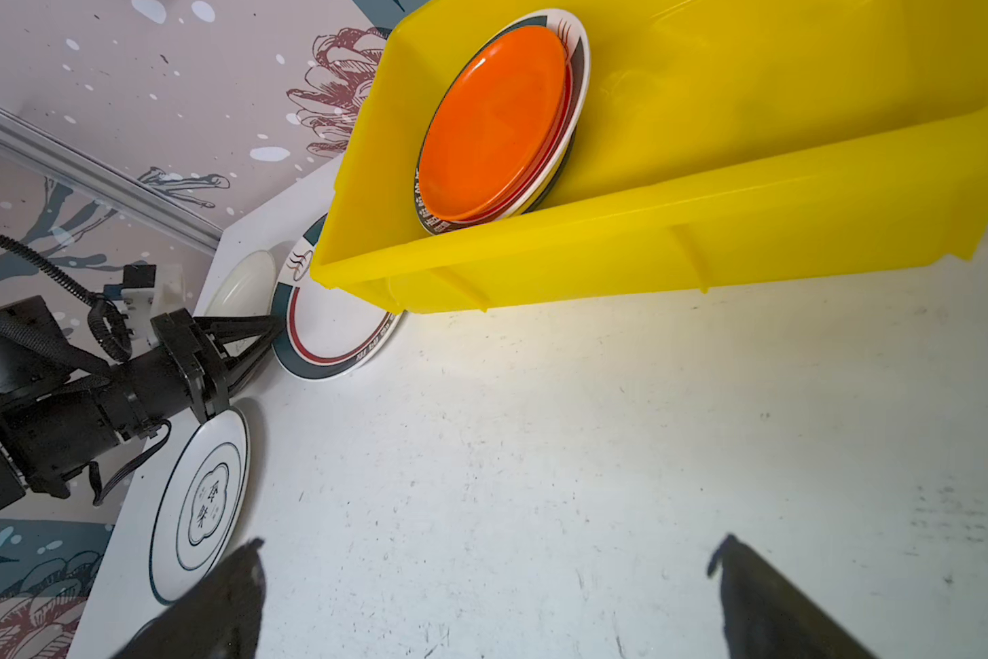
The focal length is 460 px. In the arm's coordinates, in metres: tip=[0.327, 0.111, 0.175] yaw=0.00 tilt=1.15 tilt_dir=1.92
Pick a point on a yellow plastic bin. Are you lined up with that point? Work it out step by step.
Yellow plastic bin: pixel (823, 95)
Spot straight below the gripper: (708, 589)
Offset right in the picture ~ 0.118 m
Offset up in the picture ~ 0.216 m
Picture right, in the arm's axes = (cos(yaw), sin(yaw)) = (cos(0.00), sin(0.00)) = (1.000, 0.000)
Picture up, in the arm's axes = (-sin(yaw), cos(yaw)) = (0.000, 1.000)
Move = offset right * picture right + offset up * picture up = 0.118 * (1.000, 0.000) + 0.216 * (0.000, 1.000) = (0.118, 0.216) m
Target = tip + move = (0.327, 0.111) + (0.118, 0.216) = (0.445, 0.327) m
Distance to move = sqrt(0.118**2 + 0.216**2) = 0.246 m
Lined up (within 0.02 m)? 0.246 >= 0.02, so no
